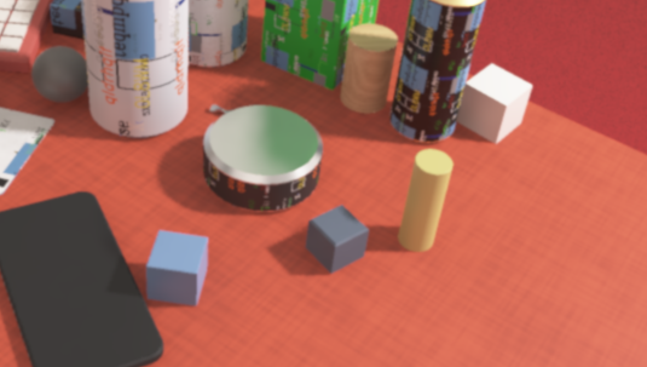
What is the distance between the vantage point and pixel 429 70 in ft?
2.216

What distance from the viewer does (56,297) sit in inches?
22.46

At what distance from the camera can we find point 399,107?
0.714m

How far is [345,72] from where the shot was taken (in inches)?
29.02

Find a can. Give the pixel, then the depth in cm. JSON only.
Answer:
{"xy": [261, 159], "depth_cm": 64.1}

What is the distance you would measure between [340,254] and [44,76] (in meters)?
0.266

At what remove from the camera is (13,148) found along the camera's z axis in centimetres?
67.5

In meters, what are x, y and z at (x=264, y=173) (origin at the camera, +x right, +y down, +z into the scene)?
(-0.040, -0.007, 0.631)

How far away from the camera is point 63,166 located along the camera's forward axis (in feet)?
2.189

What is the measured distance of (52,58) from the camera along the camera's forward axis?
0.691 m

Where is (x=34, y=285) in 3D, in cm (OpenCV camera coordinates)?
(-17.8, 6.2, 57.6)

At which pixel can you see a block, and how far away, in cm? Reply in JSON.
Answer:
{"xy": [494, 103], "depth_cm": 71.6}

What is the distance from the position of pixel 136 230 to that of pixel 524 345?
0.268 meters

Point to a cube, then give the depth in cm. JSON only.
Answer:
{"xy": [177, 268], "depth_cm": 56.6}

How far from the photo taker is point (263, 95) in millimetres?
752
